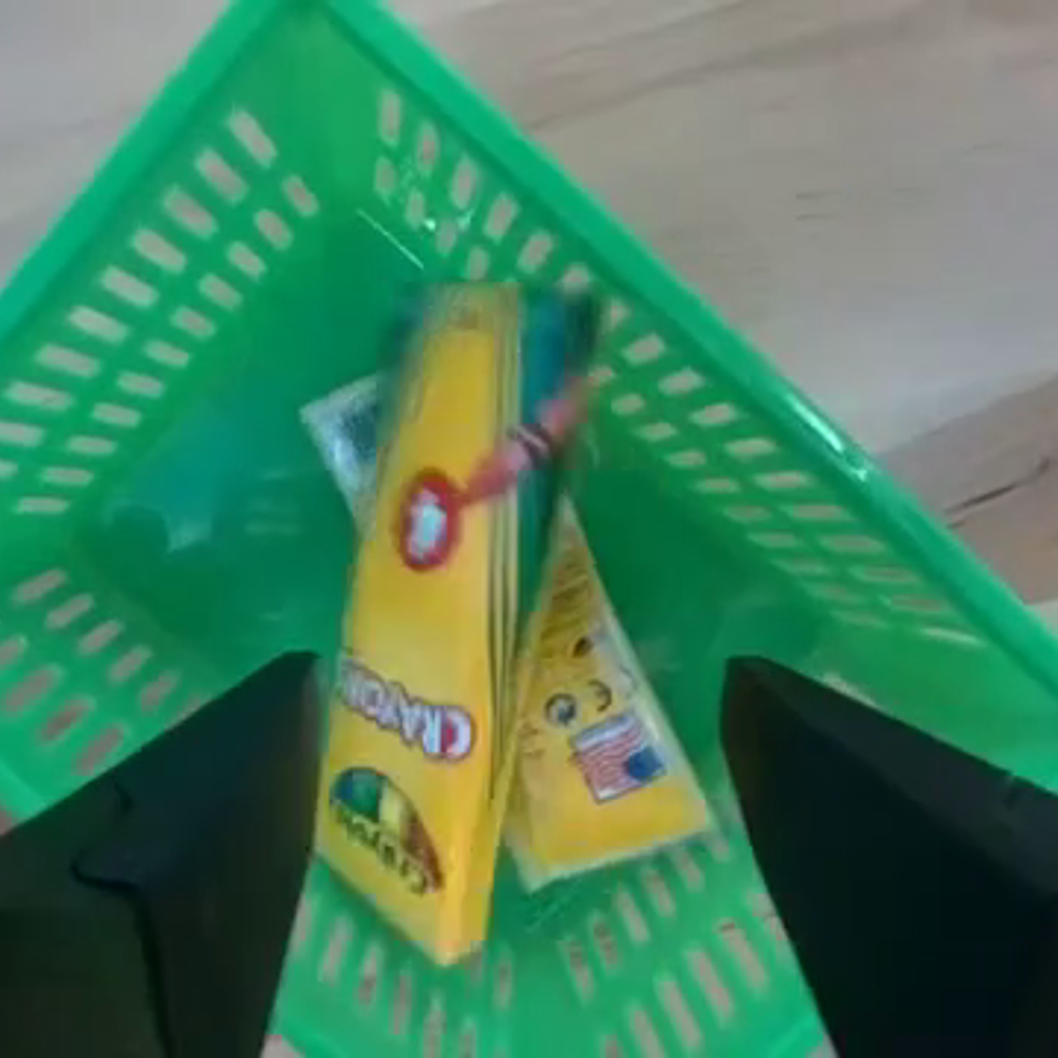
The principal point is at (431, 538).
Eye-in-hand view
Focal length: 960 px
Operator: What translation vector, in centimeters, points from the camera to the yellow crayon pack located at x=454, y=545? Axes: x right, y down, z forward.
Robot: 0.3, 0.1, 13.2
